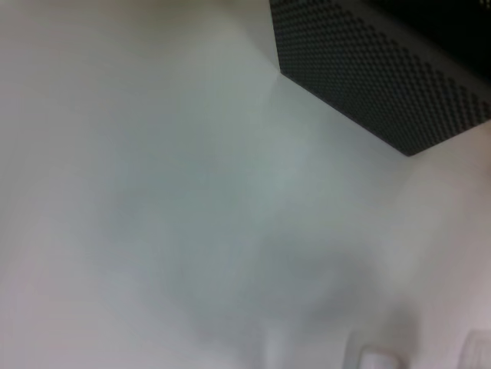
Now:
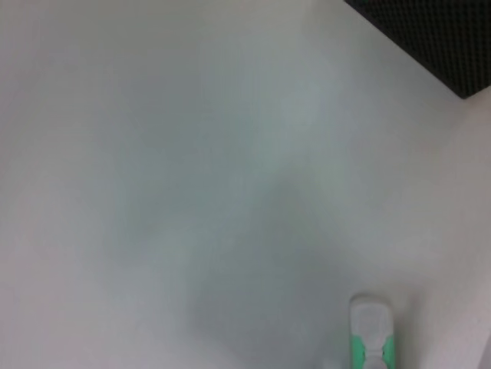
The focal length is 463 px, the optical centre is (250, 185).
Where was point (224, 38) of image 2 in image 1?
[198, 124]
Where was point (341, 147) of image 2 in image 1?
[309, 207]
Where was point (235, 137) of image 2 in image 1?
[217, 207]
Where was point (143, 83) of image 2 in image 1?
[133, 169]
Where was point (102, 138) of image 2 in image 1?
[102, 220]
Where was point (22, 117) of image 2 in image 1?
[32, 209]
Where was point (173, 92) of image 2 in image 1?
[159, 174]
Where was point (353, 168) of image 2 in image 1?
[321, 225]
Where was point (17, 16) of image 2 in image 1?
[19, 122]
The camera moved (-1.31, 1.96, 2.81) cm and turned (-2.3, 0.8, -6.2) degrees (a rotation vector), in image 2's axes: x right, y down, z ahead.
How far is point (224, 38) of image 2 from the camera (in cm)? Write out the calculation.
Same point in image 1: (198, 124)
Lens distortion: small
Corrected for the turn = (198, 124) rotated by (2.3, -0.8, 6.2) degrees = (199, 99)
Disparity in y = 99 - 38 = 61 px
Pixels from centre = 99 - 185 = -86 px
Depth = (focal length × move down - pixels from centre × move ahead) / disparity = (463 × 1.96 - (-86) × 2.81) / 61 = (907.48 - (-241.66)) / 61 = 1149.14 / 61 = 18.8 cm
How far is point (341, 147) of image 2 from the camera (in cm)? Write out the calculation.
Same point in image 1: (309, 207)
Lens distortion: small
Corrected for the turn = (309, 207) rotated by (2.3, -0.8, 6.2) degrees = (301, 194)
Disparity in y = 194 - 147 = 47 px
Pixels from centre = 194 - 185 = 9 px
Depth = (focal length × move down - pixels from centre × move ahead) / disparity = (463 × 1.96 - 9 × 2.81) / 47 = (907.48 - 25.29) / 47 = 882.19 / 47 = 18.8 cm
